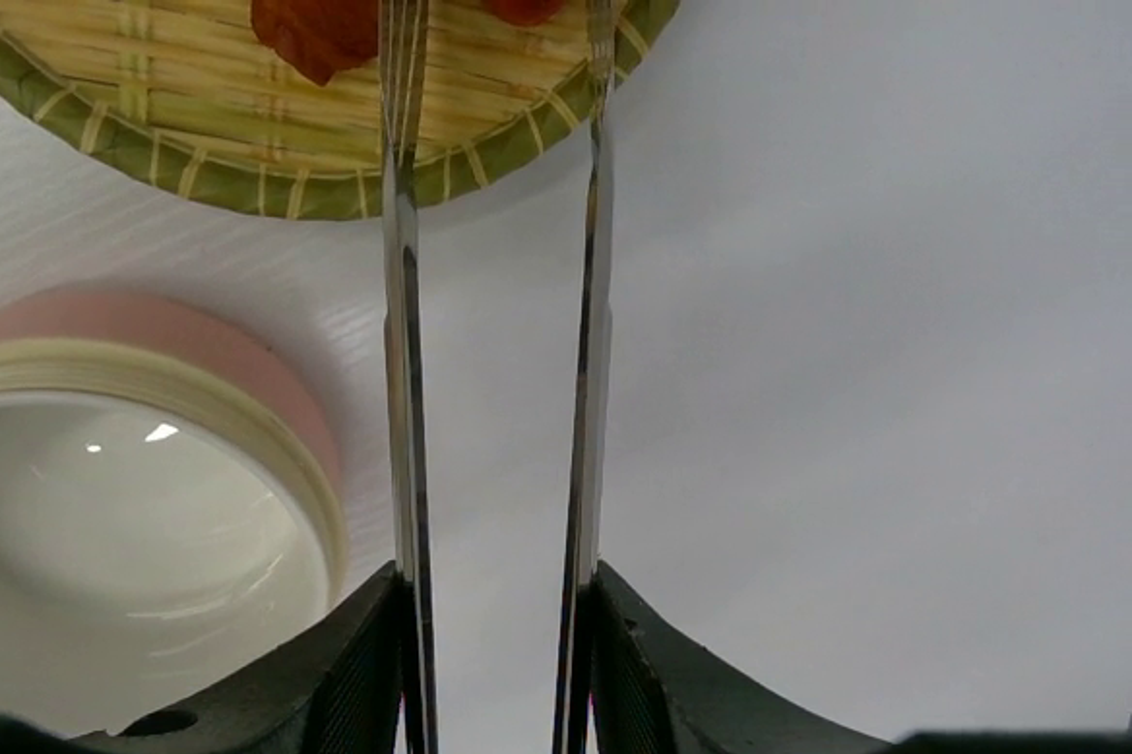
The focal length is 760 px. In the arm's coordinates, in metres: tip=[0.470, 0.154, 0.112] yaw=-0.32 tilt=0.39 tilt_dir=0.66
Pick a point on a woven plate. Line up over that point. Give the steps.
Woven plate: at (165, 88)
Going straight down, the gripper lands at: (427, 381)
Error right in the image ≈ -0.055 m
Error up in the image ≈ 0.079 m
Image right, in the arm's axes = (cos(yaw), sin(yaw)) = (cos(-0.32), sin(-0.32)) = (0.949, -0.315)
Image up, in the arm's axes = (-sin(yaw), cos(yaw)) = (0.315, 0.949)
Move = error right × image right + error up × image up = -0.055 × (0.949, -0.315) + 0.079 × (0.315, 0.949) = (-0.027, 0.092) m
New position = tip + move = (0.470, 0.154) + (-0.027, 0.092) = (0.443, 0.246) m
Length of the move = √((-0.027)² + 0.092²) = 0.096 m
Lined up before the move (within 0.02 m)? 0.096 ≥ 0.02, so no
